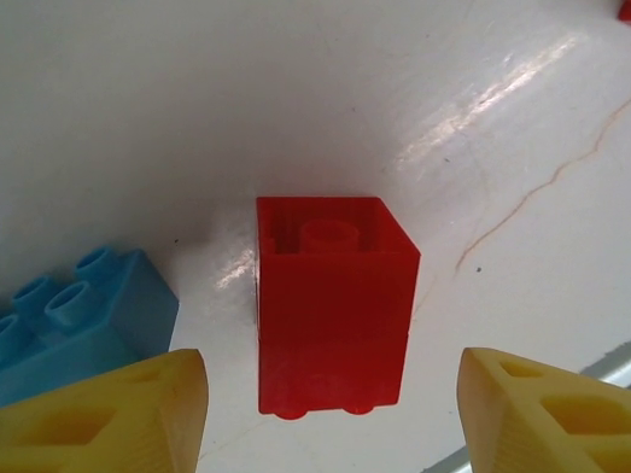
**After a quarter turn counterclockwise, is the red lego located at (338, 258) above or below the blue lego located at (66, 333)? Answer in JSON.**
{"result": "above"}

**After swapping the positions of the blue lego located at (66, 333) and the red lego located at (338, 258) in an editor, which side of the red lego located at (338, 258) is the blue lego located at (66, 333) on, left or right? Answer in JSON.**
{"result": "right"}

